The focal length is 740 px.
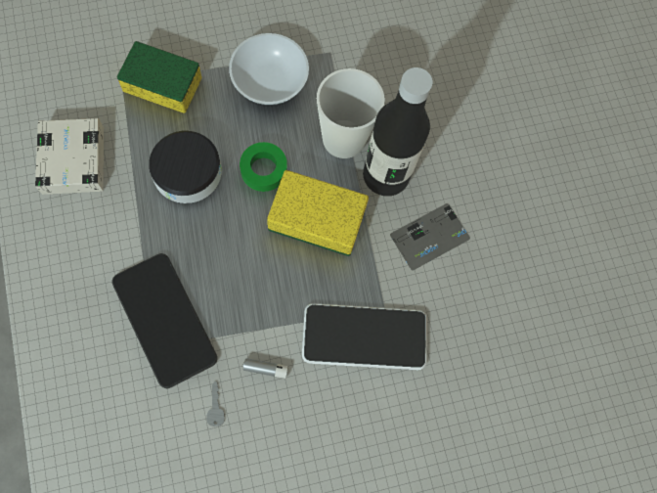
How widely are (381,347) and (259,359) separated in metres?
0.143

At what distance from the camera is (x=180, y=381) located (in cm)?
83.6

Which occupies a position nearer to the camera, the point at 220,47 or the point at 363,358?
the point at 363,358

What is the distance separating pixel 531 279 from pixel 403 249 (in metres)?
0.160

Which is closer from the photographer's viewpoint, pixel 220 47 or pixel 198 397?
pixel 198 397

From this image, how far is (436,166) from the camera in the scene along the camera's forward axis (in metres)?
0.939

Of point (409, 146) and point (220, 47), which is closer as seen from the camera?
point (409, 146)

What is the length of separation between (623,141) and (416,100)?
38.6cm

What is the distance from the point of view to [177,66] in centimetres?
92.1

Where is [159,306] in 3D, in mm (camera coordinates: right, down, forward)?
(-197, 70, 859)

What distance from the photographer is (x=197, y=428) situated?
2.722 ft

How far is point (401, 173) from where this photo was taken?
2.810 feet

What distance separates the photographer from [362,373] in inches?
33.77

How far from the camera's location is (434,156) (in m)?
0.943

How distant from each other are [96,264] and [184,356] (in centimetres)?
15.8

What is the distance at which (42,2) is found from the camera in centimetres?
98.0

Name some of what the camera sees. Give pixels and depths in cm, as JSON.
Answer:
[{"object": "cup", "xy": [348, 109], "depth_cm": 92.3}, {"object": "bottle", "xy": [399, 136], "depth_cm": 77.7}, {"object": "bowl", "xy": [269, 68], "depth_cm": 96.2}, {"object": "phone", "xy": [164, 321], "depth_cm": 85.4}]

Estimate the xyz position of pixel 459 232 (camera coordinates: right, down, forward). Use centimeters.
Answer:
(16.3, -1.8, 91.4)
